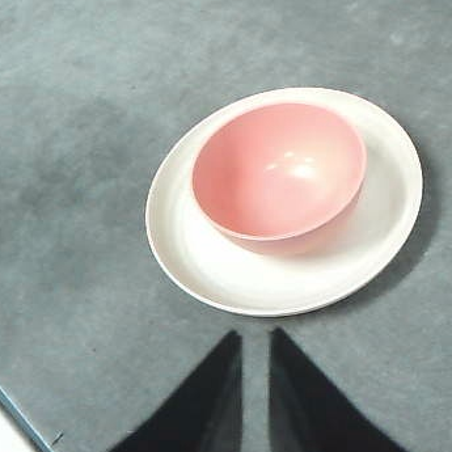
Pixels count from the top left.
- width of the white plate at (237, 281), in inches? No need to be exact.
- about 8 inches
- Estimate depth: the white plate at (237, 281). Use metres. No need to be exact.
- about 0.41 metres
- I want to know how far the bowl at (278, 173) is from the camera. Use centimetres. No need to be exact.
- about 44 centimetres
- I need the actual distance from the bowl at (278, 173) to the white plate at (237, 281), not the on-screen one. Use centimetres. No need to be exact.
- about 9 centimetres
